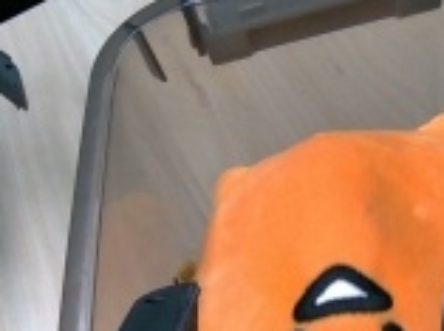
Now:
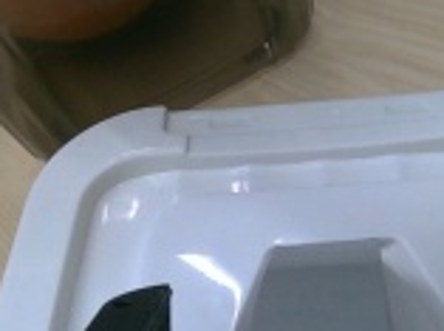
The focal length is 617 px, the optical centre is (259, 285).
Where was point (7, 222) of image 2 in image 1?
out of view
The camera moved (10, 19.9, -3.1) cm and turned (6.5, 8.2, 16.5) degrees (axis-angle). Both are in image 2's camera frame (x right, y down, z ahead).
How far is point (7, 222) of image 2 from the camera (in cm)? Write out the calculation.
In image 1: out of view, so can't triangulate
Depth ≈ 23.6 cm
